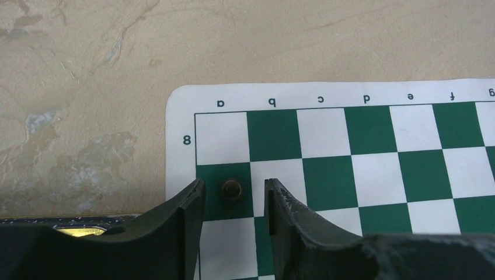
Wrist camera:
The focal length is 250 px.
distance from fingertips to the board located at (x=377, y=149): 0.110 m
